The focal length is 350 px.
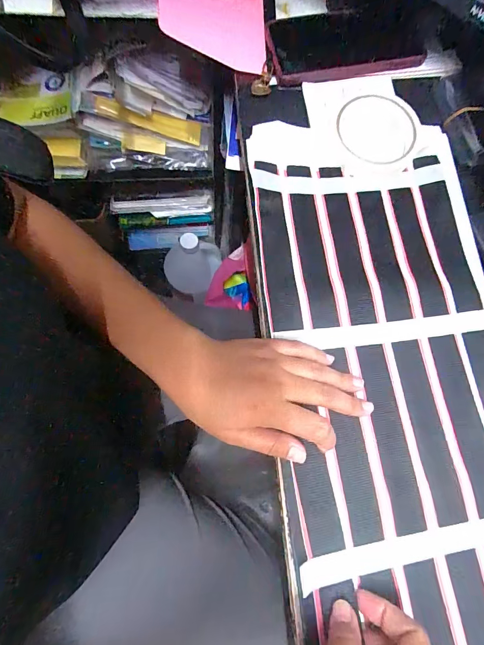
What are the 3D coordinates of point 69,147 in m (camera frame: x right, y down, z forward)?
(-0.297, -0.304, 0.620)

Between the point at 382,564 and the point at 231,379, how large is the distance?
0.178 m

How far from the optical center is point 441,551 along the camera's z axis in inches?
10.53

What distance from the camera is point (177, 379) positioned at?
27.6cm

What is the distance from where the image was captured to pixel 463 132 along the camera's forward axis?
353 mm

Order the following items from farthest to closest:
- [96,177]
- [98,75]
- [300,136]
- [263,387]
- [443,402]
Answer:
[96,177] > [98,75] > [300,136] > [443,402] > [263,387]

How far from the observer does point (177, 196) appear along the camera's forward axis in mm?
792

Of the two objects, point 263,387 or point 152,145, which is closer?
point 263,387

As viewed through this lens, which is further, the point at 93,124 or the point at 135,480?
the point at 93,124

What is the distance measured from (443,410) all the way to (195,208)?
0.671 meters

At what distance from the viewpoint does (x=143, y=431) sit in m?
0.353

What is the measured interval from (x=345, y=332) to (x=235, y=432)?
12.7 cm

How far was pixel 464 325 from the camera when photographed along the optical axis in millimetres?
312

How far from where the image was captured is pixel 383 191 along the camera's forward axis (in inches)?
13.72

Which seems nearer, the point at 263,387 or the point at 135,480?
the point at 263,387

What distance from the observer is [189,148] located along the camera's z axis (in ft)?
2.036

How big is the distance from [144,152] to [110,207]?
22.5 cm

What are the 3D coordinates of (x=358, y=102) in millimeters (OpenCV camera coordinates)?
(117, -221, 342)

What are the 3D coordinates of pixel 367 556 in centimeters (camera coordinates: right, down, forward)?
(9.4, 17.4, 26.3)

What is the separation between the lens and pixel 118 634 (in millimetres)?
400

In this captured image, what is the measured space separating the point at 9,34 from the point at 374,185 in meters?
0.563

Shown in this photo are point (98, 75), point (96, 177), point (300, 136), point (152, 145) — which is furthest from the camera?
point (96, 177)

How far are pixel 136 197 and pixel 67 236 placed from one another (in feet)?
1.681
